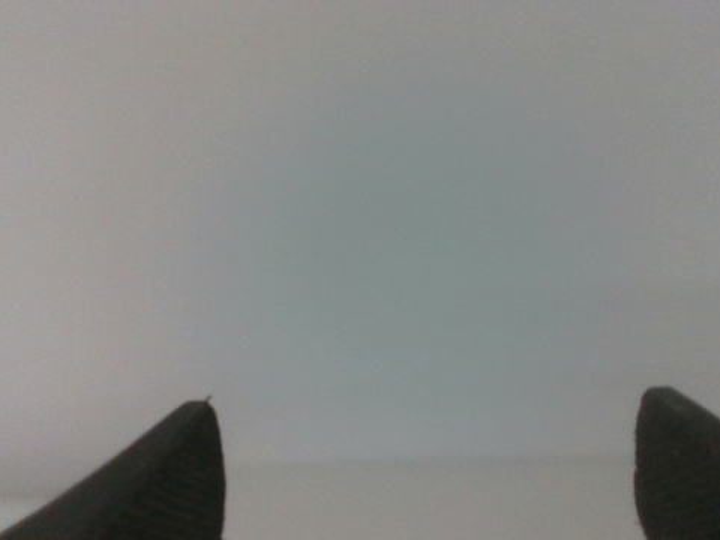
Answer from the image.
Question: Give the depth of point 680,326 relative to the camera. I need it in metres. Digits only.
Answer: 0.639

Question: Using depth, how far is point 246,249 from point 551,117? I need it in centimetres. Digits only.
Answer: 30.3

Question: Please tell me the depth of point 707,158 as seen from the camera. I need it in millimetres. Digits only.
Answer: 601

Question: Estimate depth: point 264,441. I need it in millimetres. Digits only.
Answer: 688

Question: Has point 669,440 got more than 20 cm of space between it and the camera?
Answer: no

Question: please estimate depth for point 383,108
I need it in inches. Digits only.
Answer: 23.8

